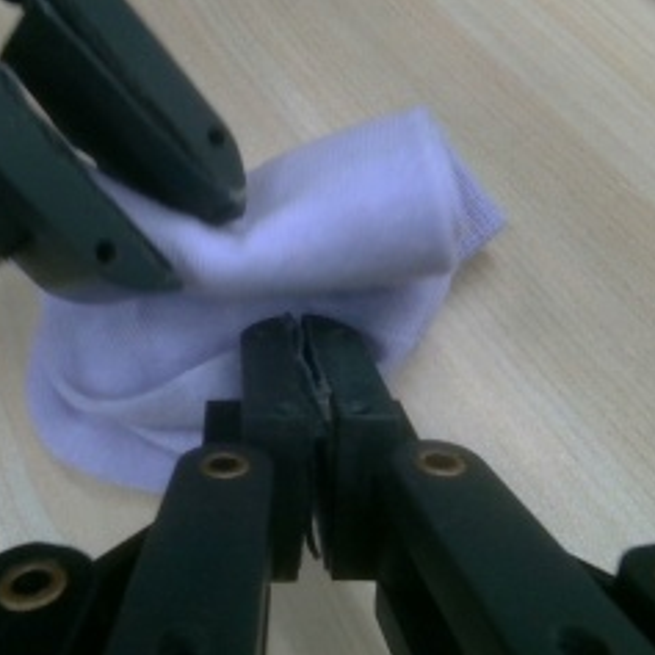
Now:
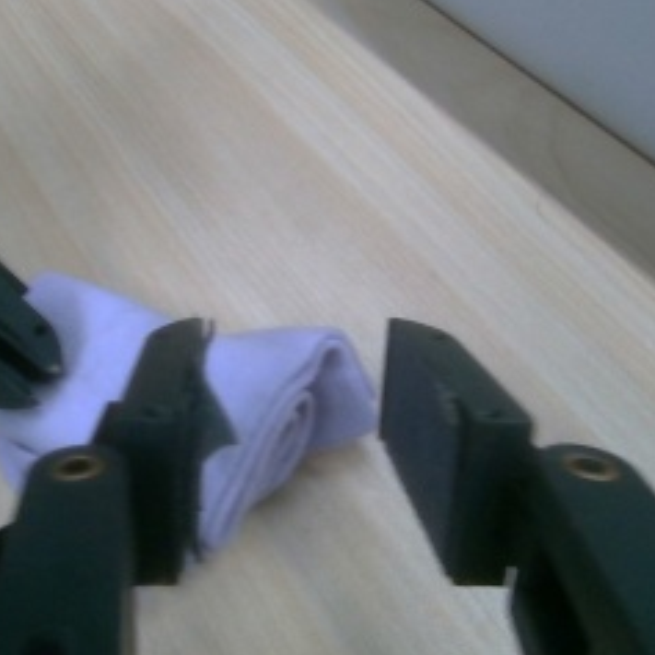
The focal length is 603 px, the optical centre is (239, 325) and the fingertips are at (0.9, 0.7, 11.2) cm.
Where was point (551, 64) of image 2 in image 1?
out of view
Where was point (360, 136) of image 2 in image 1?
[523, 14]
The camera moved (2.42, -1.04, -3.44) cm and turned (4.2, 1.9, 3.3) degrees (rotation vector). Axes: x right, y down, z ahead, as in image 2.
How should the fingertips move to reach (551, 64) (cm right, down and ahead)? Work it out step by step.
In image 1: out of view, so can't triangulate
Depth ≈ 18.2 cm
Right of the camera = (x - centre x) * depth / focal length = (551 - 239) * 18.2 / 603 = 9.4 cm
Down from the camera = (y - centre y) * depth / focal length = (64 - 325) * 18.2 / 603 = -7.9 cm
Offset = (right, down, depth) - fingertips = (9.4, -7.9, 18.2) - (0.9, 0.7, 11.2) = (8.5, -8.6, 7.0) cm
If I closed now, would that point be between the fingertips? no
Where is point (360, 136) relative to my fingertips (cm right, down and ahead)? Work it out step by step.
In image 1: (523, 14)
Lens distortion: small
Without the rotation = (523, 14) rotated by (-4.2, -1.9, -3.3) degrees = (474, 58)
Parallax in x = 474 - 360 = 114 px
Pixels from centre = 474 - 239 = 235 px
Depth = (focal length * move right - pixels from centre * move ahead) / parallax = (603 * 2.42 - 235 * (-3.44)) / 114 = (1459.26 - (-808.4)) / 114 = 2267.66 / 114 = 19.9 cm
Right of the camera = (x - centre x) * depth / focal length = (360 - 239) * 19.9 / 603 = 4.0 cm
Down from the camera = (y - centre y) * depth / focal length = (136 - 325) * 19.9 / 603 = -6.2 cm
Offset = (right, down, depth) - fingertips = (4.0, -6.2, 19.9) - (0.9, 0.7, 11.2) = (3.1, -6.9, 8.7) cm
If I closed now, would that point be between the fingertips? no
